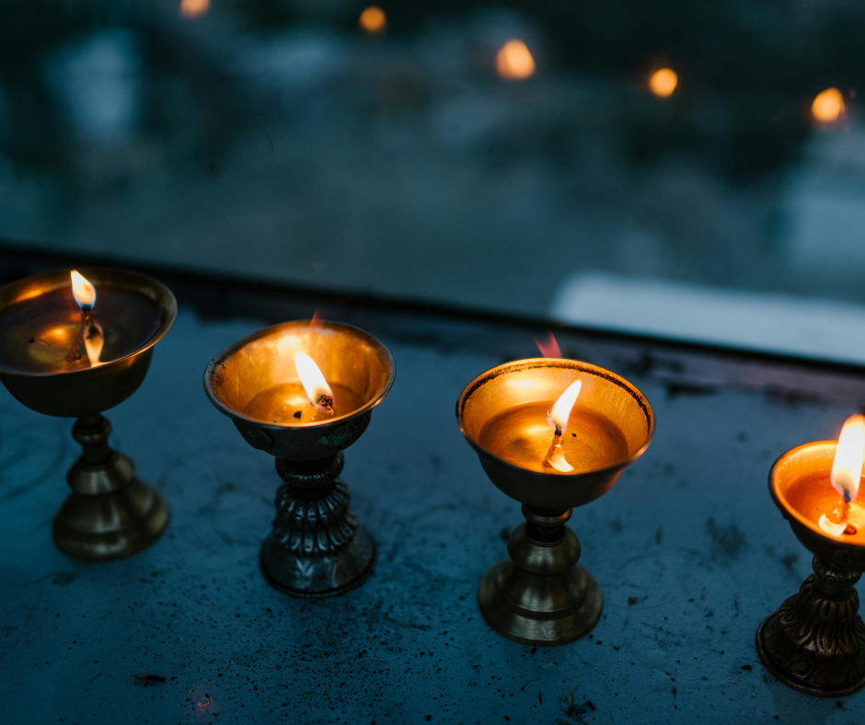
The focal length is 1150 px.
Q1. Check whether the flame at (314, 383) measures more than 2 cm from side to side.
(a) No (b) Yes
A1. a

Q2. From this photo, how wide is the lamp pedestal base at (316, 534)?
(a) 2.0 cm (b) 3.8 cm (c) 0.6 cm (d) 1.1 cm
A2. b

Q3. What's the span of the flame at (314, 383) along its longest direction?
(a) 5.0 cm (b) 2.3 cm
A3. b

Q4. How far into the scene is the flame at (314, 383), counting from the camera?
(a) 7.3 cm (b) 12.8 cm (c) 22.5 cm (d) 39.4 cm
A4. d

Q5. How wide is the lamp bowl at (548, 389) from the gripper's point of view?
(a) 0.6 cm (b) 1.4 cm (c) 6.6 cm (d) 3.0 cm
A5. c

Q6. What's the overall length of the tarnished brass rim at (569, 365)?
(a) 6.6 cm (b) 9.5 cm
A6. a

Q7. The lamp pedestal base at (316, 534) — depth?
(a) 43.0 cm (b) 11.4 cm (c) 22.1 cm
A7. a

